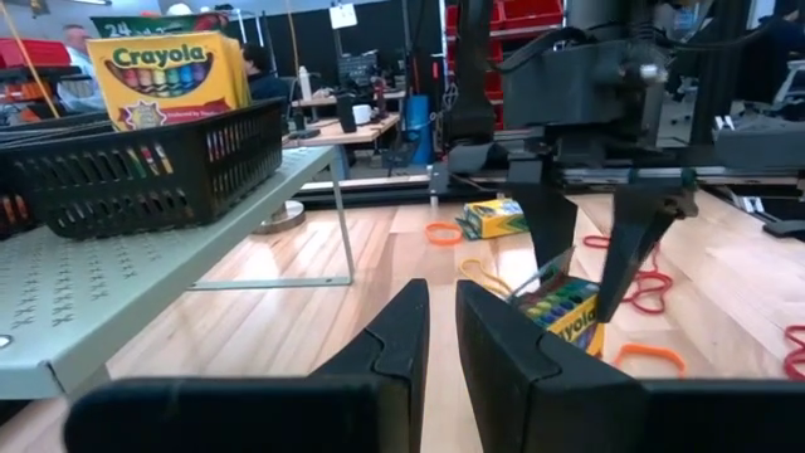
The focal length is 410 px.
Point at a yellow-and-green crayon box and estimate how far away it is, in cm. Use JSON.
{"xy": [560, 306], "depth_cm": 21.0}
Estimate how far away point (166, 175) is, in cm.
19.7
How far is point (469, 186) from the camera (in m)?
0.67
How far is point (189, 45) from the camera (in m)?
0.24
